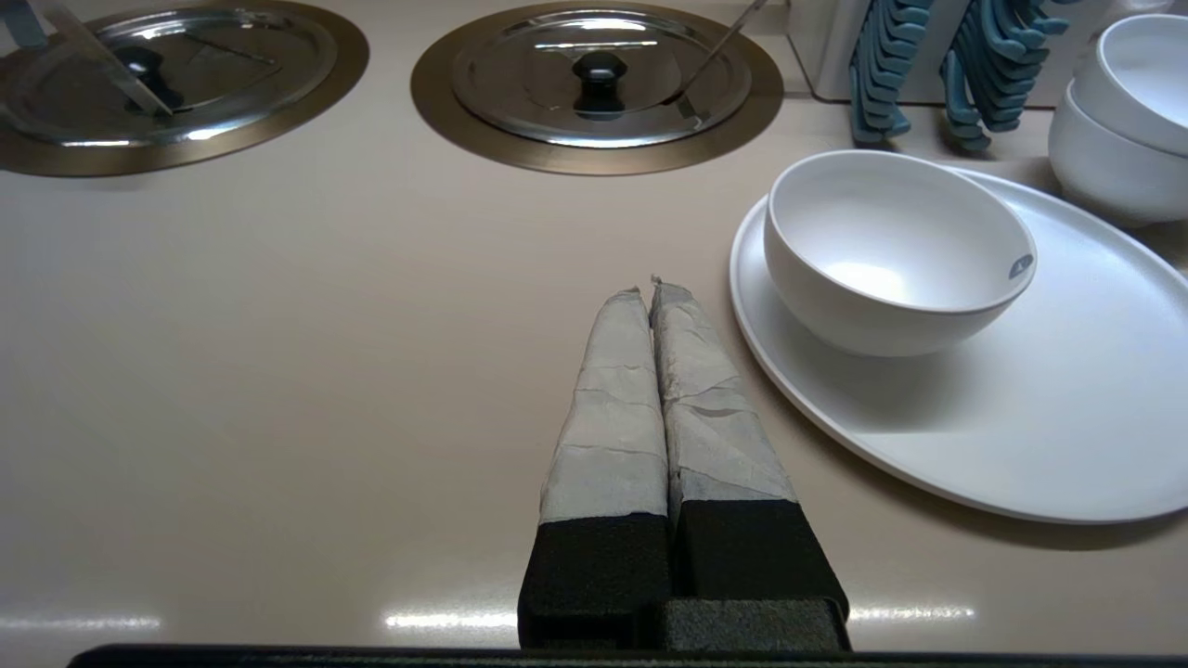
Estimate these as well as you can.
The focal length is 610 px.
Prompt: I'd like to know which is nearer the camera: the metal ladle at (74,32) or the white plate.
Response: white plate

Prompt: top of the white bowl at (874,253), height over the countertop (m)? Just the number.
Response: 0.074

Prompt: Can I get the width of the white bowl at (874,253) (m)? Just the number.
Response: 0.114

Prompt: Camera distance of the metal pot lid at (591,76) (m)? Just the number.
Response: 0.473

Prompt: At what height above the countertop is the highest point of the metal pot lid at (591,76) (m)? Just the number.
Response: 0.024

